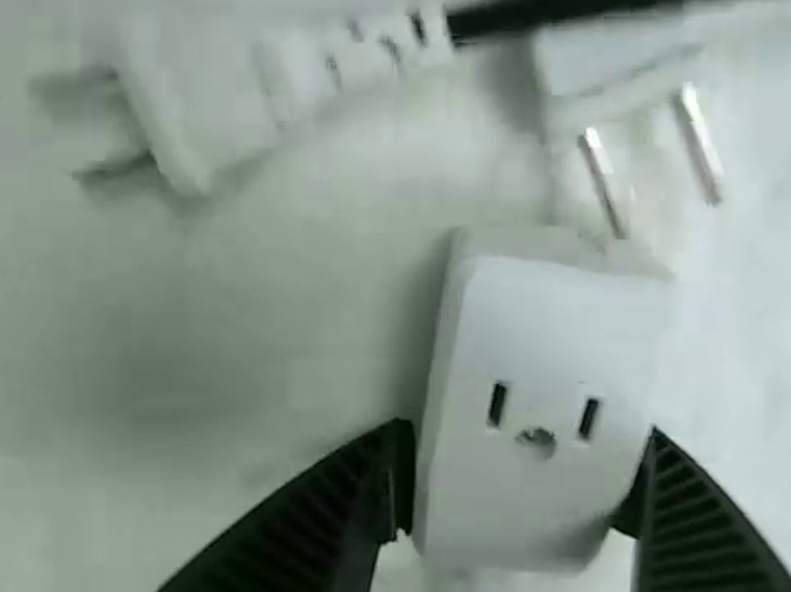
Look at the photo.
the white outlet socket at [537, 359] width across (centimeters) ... 3.2
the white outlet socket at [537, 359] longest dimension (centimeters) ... 5.3
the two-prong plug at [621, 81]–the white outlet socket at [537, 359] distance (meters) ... 0.038
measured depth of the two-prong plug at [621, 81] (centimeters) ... 9.6
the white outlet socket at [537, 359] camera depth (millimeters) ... 103
